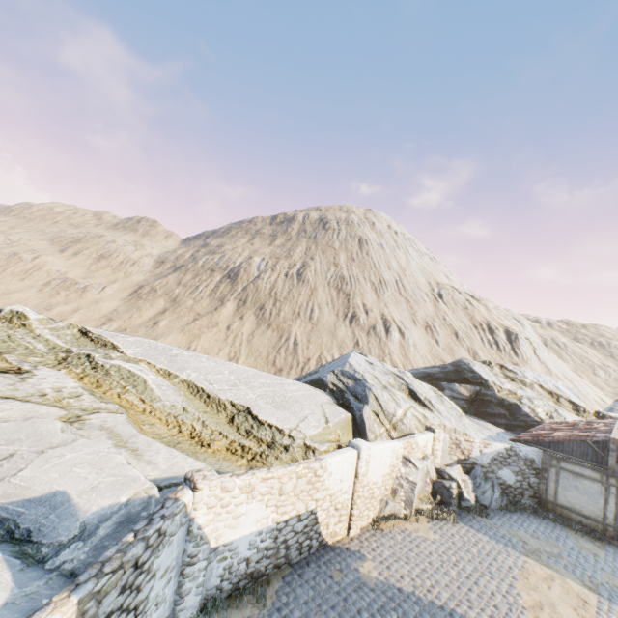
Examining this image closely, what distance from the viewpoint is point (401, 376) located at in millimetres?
22391

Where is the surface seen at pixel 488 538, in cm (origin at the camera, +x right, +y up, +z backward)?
(728, -932, -1256)

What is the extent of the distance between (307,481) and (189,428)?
16.1ft

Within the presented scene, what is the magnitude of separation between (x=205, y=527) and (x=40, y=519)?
3.27 m

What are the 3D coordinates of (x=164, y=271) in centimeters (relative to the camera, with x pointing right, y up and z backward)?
(-3238, 834, -6931)

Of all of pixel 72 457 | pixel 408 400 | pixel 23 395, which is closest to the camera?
pixel 72 457

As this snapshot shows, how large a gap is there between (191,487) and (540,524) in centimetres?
1633

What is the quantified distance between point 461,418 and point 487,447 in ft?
15.1

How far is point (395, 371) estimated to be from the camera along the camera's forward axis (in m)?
24.3

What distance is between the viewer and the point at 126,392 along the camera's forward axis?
450 inches

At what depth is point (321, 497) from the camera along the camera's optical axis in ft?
33.8

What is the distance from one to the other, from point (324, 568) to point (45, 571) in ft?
24.7

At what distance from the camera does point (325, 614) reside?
26.1ft

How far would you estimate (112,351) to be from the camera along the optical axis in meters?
12.8

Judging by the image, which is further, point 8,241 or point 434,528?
point 8,241

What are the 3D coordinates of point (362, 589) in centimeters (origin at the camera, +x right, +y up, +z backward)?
(155, -812, -895)

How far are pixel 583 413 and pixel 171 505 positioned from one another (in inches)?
1387

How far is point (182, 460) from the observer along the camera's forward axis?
9.30 m

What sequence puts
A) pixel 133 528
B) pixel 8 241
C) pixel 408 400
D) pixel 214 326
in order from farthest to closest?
pixel 8 241
pixel 214 326
pixel 408 400
pixel 133 528

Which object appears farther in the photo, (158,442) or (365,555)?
(365,555)

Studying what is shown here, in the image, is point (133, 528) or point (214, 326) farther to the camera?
point (214, 326)

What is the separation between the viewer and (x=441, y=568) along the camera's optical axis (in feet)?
34.0

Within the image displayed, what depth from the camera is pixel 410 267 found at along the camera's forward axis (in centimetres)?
7394
